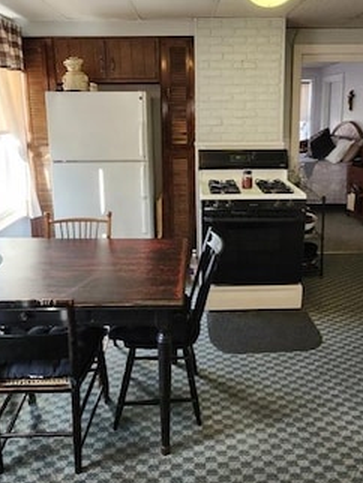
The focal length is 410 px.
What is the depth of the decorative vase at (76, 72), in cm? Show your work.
Endpoints: (75, 56), (75, 91)
Physical size ~ 30.2 cm
Size in the image = 91 - 56 = 35 px
Depth = focal length * physical size / size in the image = 410 * 30.2 / 35 = 353.8 cm
